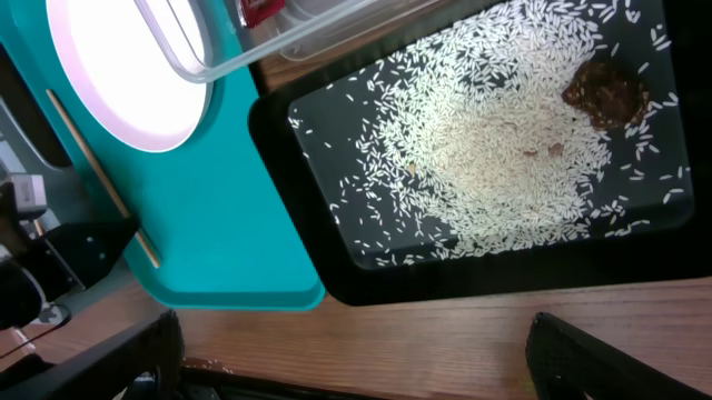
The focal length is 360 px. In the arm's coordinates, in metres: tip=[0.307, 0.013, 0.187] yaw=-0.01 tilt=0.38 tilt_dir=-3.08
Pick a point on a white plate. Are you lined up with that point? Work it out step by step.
White plate: pixel (145, 103)
Where the gripper would land: (456, 138)
Offset right in the image ~ -0.300 m
Offset up in the image ~ 0.001 m
Image right, in the arm's axes = (cos(yaw), sin(yaw)) = (cos(-0.01), sin(-0.01)) = (1.000, -0.010)
Image up, in the arm's axes = (-sin(yaw), cos(yaw)) = (0.010, 1.000)
Move = offset right * image right + offset up * image up = -0.300 * (1.000, -0.010) + 0.001 * (0.010, 1.000) = (-0.300, 0.004) m
New position = tip + move = (0.307, 0.013) + (-0.300, 0.004) = (0.007, 0.017) m
Length of the move = sqrt((-0.300)**2 + 0.004**2) = 0.300 m
Lined up (within 0.02 m)? 0.300 >= 0.02, so no
